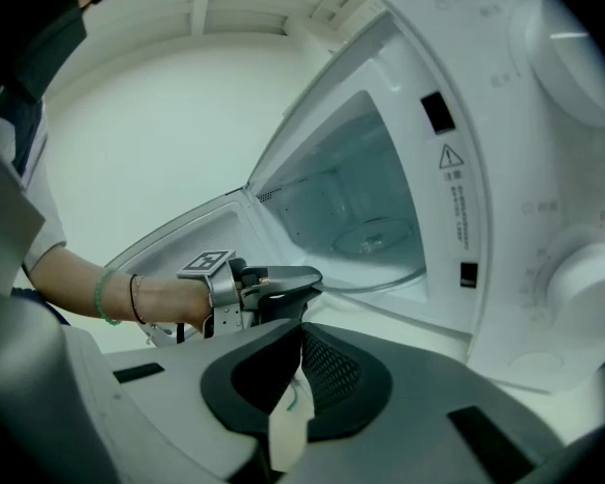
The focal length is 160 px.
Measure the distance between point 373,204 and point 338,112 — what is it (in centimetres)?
33.5

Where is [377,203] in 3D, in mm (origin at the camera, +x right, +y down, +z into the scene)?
(196, -102, 381)

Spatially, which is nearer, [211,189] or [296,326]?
[296,326]

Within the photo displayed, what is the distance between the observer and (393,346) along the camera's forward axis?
0.215ft

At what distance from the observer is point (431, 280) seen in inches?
4.04

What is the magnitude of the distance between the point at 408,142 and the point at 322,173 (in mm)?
362

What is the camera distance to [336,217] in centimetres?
45.1

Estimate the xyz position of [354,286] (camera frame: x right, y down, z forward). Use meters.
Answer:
(0.069, 0.059, 0.198)

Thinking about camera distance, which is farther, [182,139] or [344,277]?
[182,139]

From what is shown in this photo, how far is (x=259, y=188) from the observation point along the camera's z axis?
0.934ft

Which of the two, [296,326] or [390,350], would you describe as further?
[296,326]

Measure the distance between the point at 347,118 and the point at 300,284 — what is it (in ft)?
0.614

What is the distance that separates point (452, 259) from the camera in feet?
0.268

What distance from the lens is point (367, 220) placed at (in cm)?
42.4

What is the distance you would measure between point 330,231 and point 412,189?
1.134ft

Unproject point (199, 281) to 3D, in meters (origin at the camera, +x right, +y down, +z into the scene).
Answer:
(-0.122, 0.047, 0.164)

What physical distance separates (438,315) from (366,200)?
354 mm

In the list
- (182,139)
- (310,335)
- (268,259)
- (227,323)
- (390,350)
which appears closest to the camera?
(390,350)

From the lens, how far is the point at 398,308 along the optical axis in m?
0.147

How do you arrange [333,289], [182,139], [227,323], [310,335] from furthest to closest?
1. [182,139]
2. [333,289]
3. [227,323]
4. [310,335]

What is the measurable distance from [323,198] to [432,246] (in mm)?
358

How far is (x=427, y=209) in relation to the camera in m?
0.085

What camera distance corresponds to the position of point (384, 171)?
326 mm
